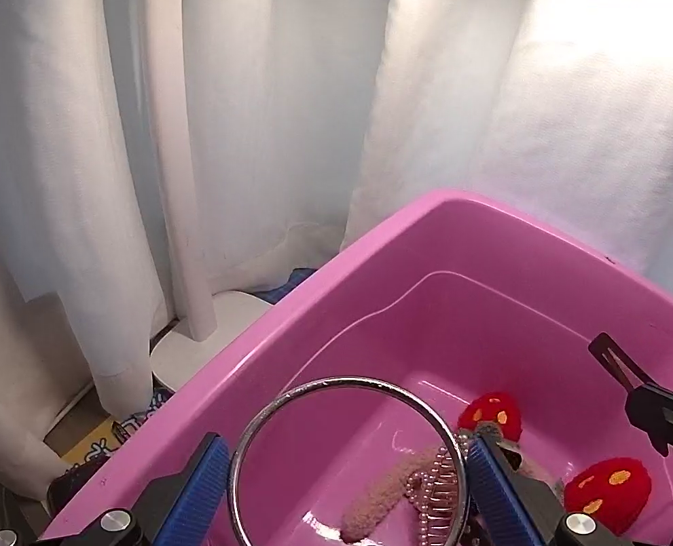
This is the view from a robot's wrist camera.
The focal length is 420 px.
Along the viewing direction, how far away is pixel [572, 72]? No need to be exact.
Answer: 211 millimetres
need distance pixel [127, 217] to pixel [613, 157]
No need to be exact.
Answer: 330 millimetres
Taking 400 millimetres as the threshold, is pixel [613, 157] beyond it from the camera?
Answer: Nope
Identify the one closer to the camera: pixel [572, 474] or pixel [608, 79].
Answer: Pixel [608, 79]
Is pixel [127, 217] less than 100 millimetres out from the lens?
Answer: Nope
